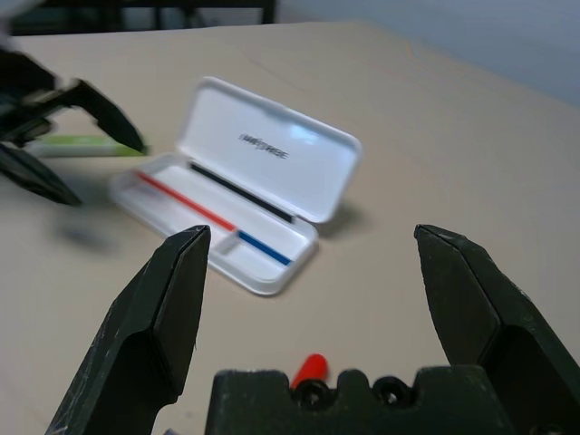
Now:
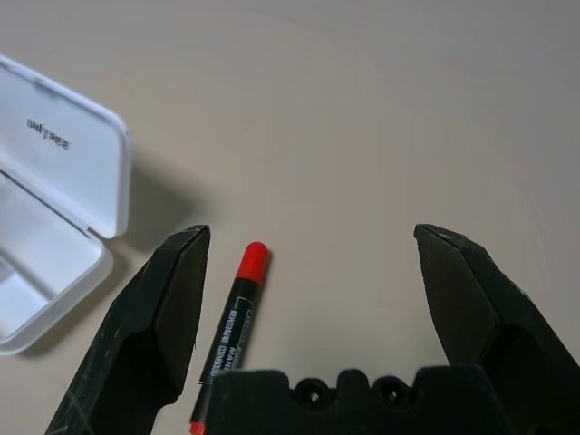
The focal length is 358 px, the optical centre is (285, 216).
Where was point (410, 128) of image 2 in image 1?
hidden
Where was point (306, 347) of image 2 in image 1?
out of view
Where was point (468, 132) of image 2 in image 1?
[553, 313]
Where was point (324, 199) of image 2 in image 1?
[392, 331]
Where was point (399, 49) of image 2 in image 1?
[491, 205]
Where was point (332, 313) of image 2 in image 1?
out of view
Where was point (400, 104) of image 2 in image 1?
hidden
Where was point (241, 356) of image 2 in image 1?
out of view
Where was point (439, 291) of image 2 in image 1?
on the gripper
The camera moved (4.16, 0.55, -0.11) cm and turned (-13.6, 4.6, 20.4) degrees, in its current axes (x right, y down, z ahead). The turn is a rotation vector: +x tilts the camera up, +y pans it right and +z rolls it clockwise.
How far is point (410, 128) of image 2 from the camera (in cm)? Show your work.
In image 1: hidden, so can't triangulate
Estimated depth ≈ 33.9 cm
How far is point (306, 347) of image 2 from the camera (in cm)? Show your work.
In image 1: out of view, so can't triangulate
Estimated depth ≈ 22.0 cm
